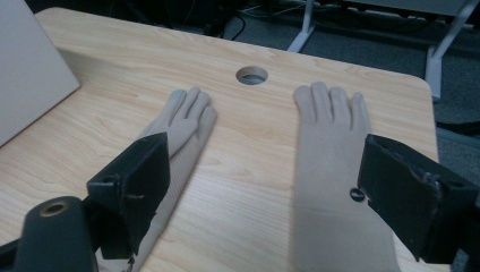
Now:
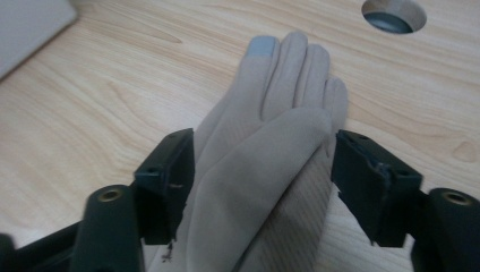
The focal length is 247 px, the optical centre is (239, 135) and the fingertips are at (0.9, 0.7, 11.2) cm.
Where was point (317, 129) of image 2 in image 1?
[191, 127]
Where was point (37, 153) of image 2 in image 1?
[57, 152]
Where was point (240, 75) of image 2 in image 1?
[164, 108]
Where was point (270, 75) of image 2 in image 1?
[177, 107]
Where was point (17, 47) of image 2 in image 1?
[47, 102]
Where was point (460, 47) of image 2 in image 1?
[280, 89]
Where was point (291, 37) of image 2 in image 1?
[191, 89]
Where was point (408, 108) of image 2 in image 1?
[247, 118]
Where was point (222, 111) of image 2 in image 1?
[152, 125]
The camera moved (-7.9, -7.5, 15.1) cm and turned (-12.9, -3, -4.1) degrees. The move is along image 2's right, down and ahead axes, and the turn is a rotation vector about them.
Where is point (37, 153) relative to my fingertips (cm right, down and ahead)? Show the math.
In image 1: (57, 152)
Lens distortion: small
Without the rotation = (57, 152) rotated by (12.9, 3, 4.1) degrees = (75, 84)
Parallax in y = 84 - 153 = -69 px
Pixels from centre = 84 - 135 = -51 px
Depth = (focal length × move down - pixels from centre × move ahead) / parallax = (247 × (-7.5) - (-51) × 15.1) / (-69) = (-1852.5 - (-770.1)) / (-69) = -1082.4 / (-69) = 15.7 cm
Right of the camera ≈ -13.0 cm
Down from the camera ≈ 1.1 cm
Offset = (right, down, depth) - fingertips = (-13.0, 1.1, 15.7) - (0.9, 0.7, 11.2) = (-13.9, 0.4, 4.5) cm
Between the fingers? no
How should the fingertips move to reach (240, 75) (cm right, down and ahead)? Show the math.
In image 1: (164, 108)
Lens distortion: small
Without the rotation = (164, 108) rotated by (12.9, 3, 4.1) degrees = (179, 45)
Parallax in x = 179 - 240 = -61 px
Pixels from centre = 179 - 239 = -60 px
Depth = (focal length × move right - pixels from centre × move ahead) / parallax = (247 × (-7.9) - (-60) × 15.1) / (-61) = (-1951.3 - (-906)) / (-61) = -1045.3 / (-61) = 17.1 cm
Right of the camera = (x - centre x) × depth / focal length = (240 - 239) × 17.1 / 247 = 0.1 cm
Down from the camera = (y - centre y) × depth / focal length = (75 - 135) × 17.1 / 247 = -4.2 cm
Offset = (right, down, depth) - fingertips = (0.1, -4.2, 17.1) - (0.9, 0.7, 11.2) = (-0.8, -4.9, 5.9) cm
Between the fingers? no
